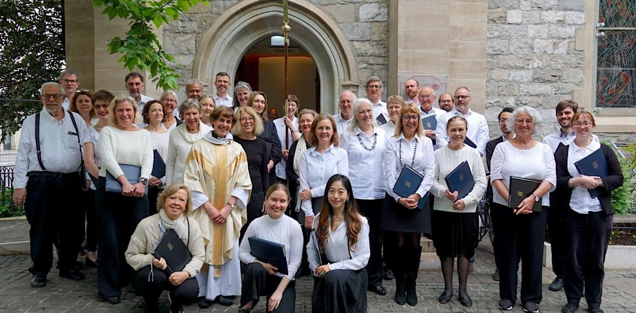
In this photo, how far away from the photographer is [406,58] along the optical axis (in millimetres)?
7906

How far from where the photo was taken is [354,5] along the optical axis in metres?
8.59

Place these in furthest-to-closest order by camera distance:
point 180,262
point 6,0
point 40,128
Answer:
point 6,0
point 40,128
point 180,262

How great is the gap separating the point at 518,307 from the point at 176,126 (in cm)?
380

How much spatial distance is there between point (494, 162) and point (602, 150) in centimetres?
97

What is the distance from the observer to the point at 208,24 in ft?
28.5

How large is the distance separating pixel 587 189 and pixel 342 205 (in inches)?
87.9

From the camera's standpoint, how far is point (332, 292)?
13.1ft

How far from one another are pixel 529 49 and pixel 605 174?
180 inches

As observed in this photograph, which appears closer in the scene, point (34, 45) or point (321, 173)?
point (321, 173)

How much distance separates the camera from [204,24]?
28.5ft

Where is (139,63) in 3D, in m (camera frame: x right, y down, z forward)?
(-2.18, -1.14, 6.24)

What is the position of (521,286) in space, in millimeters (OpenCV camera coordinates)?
(1929, 1233, 4832)

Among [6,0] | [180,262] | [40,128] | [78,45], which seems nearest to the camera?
[180,262]

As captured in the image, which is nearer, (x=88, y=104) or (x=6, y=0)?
(x=88, y=104)

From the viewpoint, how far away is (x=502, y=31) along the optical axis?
8609mm

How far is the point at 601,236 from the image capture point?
4.57m

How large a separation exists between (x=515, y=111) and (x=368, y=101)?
1.41m

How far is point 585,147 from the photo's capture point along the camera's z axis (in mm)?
4715

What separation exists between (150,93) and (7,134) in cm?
603

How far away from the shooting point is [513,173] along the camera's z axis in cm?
462

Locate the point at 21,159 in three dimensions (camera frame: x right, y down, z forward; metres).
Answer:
(-3.00, 0.03, 5.15)

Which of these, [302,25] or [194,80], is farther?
[302,25]
